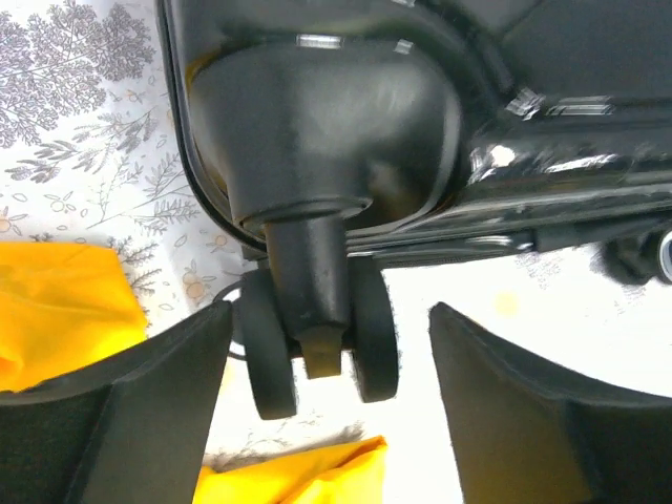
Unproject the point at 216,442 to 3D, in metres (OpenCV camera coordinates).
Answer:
(-0.090, 0.147, 0.314)

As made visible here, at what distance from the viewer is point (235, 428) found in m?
0.319

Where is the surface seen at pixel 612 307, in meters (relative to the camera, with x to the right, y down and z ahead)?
(0.275, 0.055, 0.401)

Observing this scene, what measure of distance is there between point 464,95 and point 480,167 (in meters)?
0.022

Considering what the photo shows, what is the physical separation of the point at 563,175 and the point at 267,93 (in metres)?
0.100

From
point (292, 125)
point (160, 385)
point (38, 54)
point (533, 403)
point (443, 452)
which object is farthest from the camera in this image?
point (443, 452)

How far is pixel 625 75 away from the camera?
135 millimetres

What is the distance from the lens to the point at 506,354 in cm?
9.5

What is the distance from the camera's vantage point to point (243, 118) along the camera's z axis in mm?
114

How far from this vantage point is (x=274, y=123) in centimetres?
11.2

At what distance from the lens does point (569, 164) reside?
13.4 cm

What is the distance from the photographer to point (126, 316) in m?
0.279

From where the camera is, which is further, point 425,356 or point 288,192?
point 425,356

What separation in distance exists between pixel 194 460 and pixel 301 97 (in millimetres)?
104

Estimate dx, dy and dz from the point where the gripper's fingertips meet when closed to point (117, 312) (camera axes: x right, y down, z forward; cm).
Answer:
(-14.1, 2.2, 12.5)

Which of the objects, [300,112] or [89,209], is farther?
[89,209]

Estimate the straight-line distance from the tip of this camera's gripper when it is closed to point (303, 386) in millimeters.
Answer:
205

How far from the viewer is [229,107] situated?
0.377 feet

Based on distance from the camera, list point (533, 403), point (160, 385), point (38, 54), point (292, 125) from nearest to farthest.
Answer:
point (533, 403) < point (160, 385) < point (292, 125) < point (38, 54)

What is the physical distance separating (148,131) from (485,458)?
318 millimetres

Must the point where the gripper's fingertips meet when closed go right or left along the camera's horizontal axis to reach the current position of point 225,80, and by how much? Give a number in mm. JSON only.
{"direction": "left", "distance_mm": 26}

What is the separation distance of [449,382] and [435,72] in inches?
3.58

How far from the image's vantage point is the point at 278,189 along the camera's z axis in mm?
113

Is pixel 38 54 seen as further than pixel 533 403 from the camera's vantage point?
Yes

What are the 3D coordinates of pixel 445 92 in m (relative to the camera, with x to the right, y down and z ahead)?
(0.033, -0.047, 0.121)

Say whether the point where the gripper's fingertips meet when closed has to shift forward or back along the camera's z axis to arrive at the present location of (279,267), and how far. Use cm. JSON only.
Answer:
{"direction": "back", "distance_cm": 2.6}

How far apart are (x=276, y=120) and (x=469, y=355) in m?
0.080
